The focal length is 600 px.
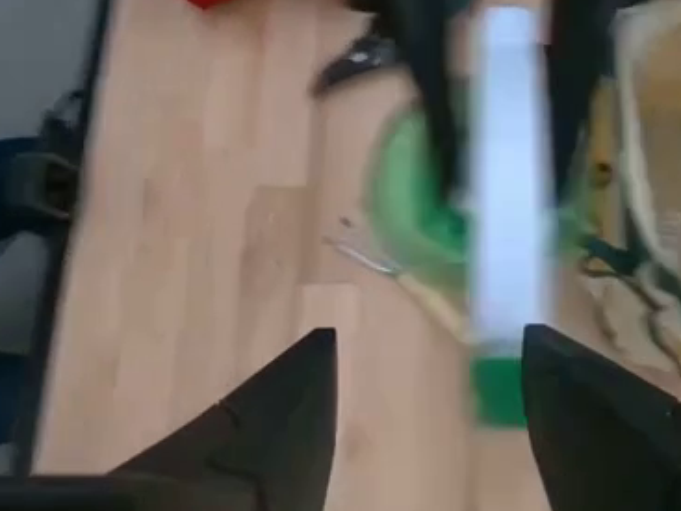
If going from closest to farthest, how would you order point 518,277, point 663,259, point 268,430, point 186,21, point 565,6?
point 268,430
point 518,277
point 565,6
point 663,259
point 186,21

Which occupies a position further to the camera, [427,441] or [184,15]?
[184,15]

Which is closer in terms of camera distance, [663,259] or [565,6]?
[565,6]

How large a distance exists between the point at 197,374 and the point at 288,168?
17.7cm

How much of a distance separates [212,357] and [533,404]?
0.40m

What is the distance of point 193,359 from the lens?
1.548 ft

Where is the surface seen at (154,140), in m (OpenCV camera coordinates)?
(-0.159, -0.099, 0.524)

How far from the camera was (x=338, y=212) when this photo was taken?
47.5cm

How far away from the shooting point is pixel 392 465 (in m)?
0.42

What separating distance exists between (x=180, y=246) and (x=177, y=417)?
0.13m

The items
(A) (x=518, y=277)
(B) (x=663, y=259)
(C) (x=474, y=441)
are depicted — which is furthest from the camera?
(C) (x=474, y=441)

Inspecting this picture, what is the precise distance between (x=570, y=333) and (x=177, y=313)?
0.30 metres

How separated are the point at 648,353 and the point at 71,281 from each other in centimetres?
43.8

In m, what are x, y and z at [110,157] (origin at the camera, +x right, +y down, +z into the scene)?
(-0.198, -0.085, 0.529)

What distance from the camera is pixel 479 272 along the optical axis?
0.12 meters

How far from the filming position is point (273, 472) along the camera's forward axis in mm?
61

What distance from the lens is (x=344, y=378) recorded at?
44.5cm

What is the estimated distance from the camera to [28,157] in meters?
0.48

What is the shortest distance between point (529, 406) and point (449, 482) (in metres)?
0.34

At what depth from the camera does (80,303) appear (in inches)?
19.77

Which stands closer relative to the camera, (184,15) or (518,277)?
(518,277)

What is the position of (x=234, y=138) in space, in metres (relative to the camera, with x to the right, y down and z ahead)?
(-0.088, -0.098, 0.509)

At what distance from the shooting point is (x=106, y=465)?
46.6 cm
